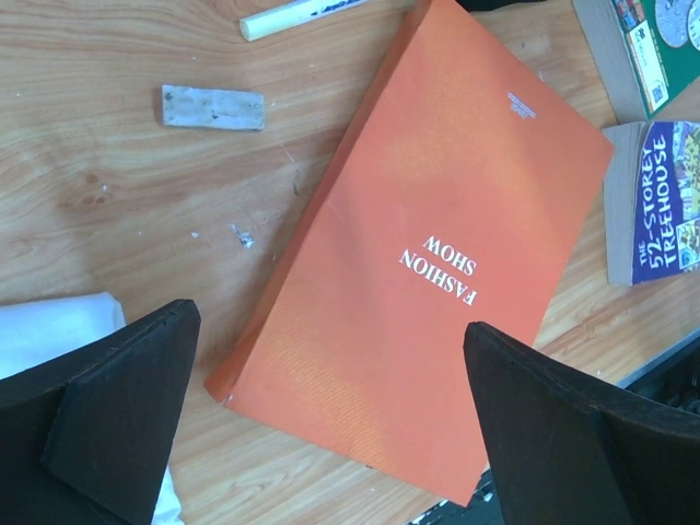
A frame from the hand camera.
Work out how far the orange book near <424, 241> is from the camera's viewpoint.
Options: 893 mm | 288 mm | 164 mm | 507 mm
288 mm
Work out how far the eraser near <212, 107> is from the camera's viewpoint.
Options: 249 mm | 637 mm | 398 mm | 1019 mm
249 mm
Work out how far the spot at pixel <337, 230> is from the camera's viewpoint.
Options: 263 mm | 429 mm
263 mm
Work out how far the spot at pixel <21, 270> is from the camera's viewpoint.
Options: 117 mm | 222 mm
222 mm
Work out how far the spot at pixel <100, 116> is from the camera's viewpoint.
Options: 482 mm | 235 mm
235 mm
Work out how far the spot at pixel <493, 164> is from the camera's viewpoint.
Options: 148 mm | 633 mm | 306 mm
306 mm
